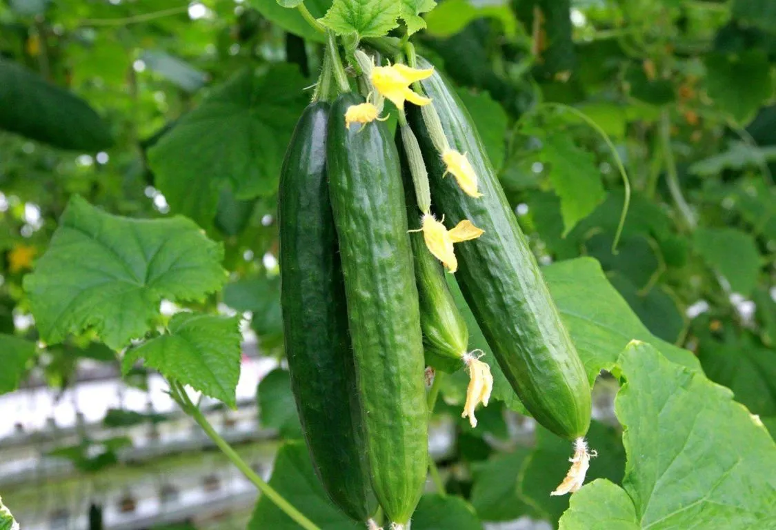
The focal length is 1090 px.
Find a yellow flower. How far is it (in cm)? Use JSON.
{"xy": [476, 386], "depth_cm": 43.4}
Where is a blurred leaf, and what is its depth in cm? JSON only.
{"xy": [117, 273], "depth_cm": 57.6}
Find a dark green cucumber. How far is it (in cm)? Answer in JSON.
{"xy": [382, 305], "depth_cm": 43.0}
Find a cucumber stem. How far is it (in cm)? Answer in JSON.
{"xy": [336, 63], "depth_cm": 45.1}
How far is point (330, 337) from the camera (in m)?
0.457
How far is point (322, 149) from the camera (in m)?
0.457
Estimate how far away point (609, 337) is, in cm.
53.7
